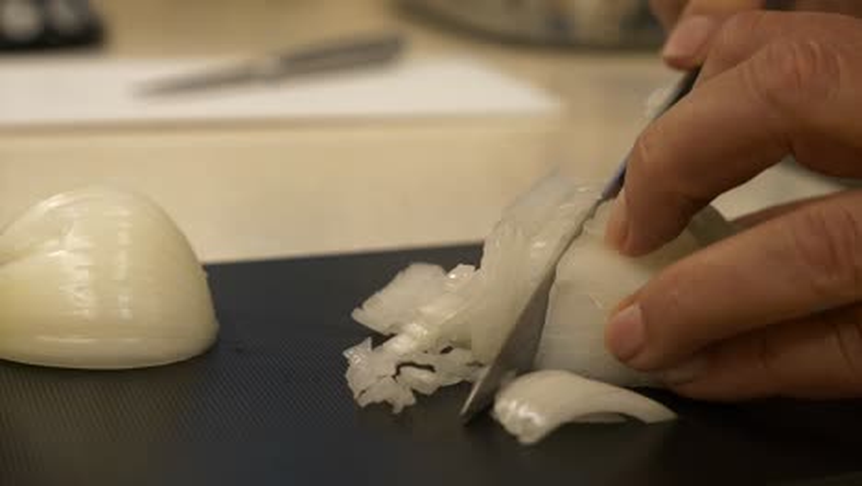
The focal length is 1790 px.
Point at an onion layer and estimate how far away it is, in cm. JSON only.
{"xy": [568, 404], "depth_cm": 48.4}
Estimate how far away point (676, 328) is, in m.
0.484
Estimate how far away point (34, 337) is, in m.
0.507
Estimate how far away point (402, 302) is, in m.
0.542
